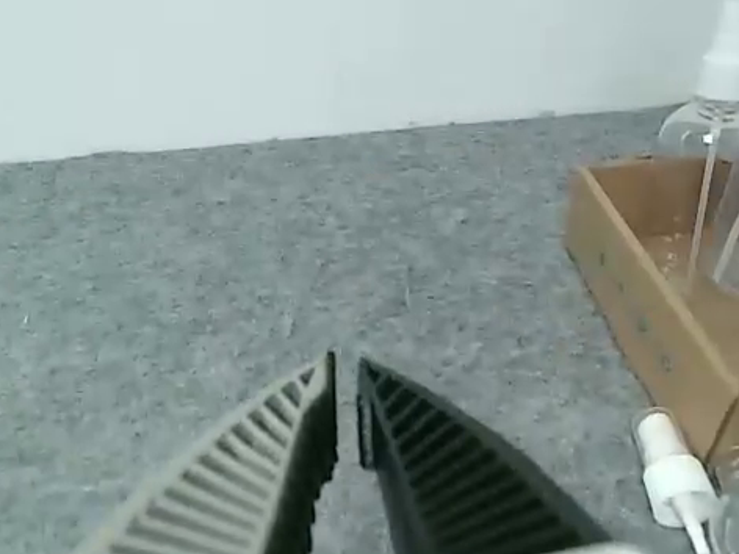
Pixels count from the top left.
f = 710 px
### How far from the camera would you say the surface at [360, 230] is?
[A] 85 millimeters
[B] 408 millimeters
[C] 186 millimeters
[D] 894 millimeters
[B] 408 millimeters

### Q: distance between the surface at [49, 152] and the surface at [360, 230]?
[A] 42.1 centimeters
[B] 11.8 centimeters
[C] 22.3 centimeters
[C] 22.3 centimeters

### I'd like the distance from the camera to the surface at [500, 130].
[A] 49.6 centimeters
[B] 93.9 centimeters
[A] 49.6 centimeters

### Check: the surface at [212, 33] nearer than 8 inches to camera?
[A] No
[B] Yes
[A] No

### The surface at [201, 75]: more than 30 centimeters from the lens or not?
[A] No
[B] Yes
[B] Yes

